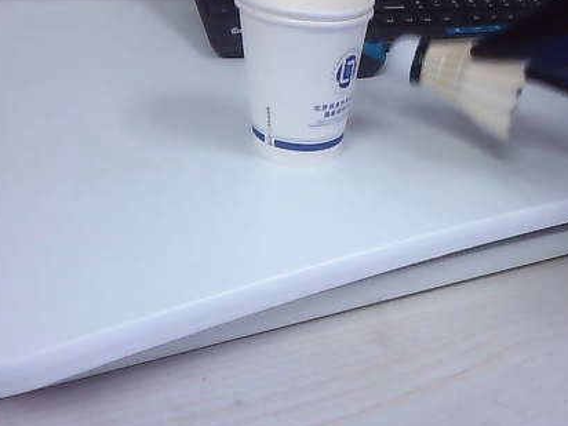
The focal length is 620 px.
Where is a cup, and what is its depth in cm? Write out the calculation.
Position in the image: (305, 24)
Endpoints: (246, 69), (356, 69)
Size in the image = 356 - 246 = 110 px
Actual size ≈ 5.9 cm
Distance from the camera = focal length · actual size / size in the image = 620 · 5.9 / 110 = 33.3 cm
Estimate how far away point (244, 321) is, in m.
0.298
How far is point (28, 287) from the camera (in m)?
0.252
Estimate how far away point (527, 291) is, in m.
0.372
